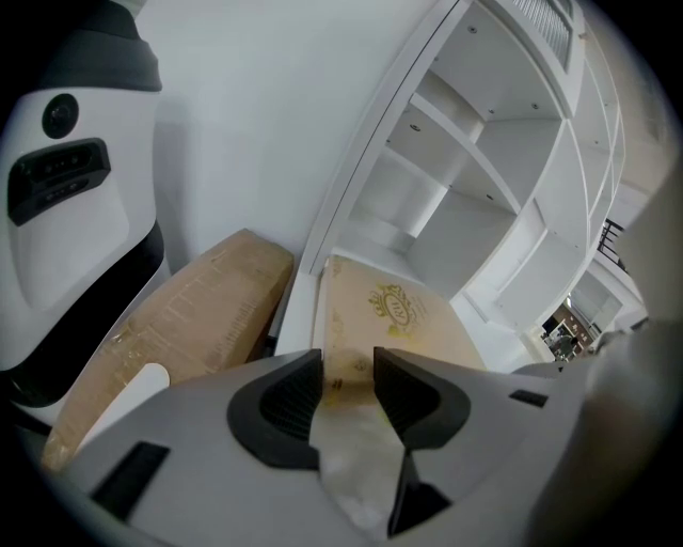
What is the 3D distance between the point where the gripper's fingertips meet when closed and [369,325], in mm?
31

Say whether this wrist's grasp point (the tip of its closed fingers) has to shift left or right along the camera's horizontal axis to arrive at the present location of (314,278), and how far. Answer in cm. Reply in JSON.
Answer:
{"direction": "left", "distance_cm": 4.8}

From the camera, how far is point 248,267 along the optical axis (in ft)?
0.965

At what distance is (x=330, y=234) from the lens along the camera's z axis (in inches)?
7.68

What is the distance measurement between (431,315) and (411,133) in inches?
10.22

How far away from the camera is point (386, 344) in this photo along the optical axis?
12.7cm

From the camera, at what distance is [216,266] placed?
25.1 cm

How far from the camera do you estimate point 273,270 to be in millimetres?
329

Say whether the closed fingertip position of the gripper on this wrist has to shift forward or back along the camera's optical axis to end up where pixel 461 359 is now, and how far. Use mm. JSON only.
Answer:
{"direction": "forward", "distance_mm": 23}

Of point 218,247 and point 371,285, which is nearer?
point 371,285

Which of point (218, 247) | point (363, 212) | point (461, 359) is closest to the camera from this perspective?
point (461, 359)

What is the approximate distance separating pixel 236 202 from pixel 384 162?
1.341 ft

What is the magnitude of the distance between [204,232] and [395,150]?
1.922 feet

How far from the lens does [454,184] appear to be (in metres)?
0.296

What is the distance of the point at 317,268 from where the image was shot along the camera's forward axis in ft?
0.732

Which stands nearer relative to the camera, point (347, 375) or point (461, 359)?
point (347, 375)

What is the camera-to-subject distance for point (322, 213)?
0.588ft

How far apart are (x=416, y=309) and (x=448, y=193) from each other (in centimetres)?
36.3

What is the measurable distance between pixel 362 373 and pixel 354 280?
10.0cm

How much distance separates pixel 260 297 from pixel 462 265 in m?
0.388

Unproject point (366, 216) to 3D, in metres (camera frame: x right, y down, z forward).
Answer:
(0.064, -0.153, 0.413)

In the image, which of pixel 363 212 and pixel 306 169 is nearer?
pixel 306 169

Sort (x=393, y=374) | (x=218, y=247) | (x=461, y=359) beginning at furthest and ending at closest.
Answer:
(x=218, y=247) > (x=461, y=359) > (x=393, y=374)

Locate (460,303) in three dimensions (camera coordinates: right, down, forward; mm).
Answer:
(368, 95, 434)

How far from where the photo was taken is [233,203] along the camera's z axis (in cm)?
37.6

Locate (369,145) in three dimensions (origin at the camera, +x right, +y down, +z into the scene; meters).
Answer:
(0.028, -0.132, 0.139)

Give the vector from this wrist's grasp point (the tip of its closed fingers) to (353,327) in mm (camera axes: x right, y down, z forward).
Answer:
(1, -8, 23)
